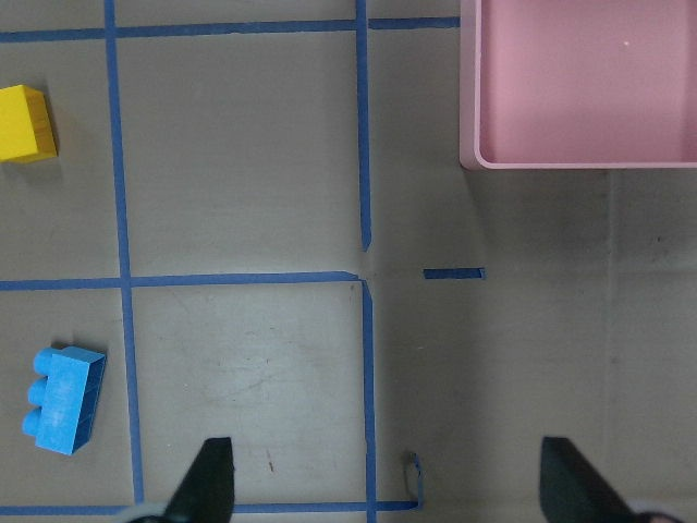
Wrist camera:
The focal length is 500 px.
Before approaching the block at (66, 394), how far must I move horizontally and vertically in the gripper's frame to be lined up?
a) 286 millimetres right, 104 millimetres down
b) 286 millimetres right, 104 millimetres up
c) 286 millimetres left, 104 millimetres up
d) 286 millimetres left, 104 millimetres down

d

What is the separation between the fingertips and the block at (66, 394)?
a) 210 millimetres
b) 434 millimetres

b

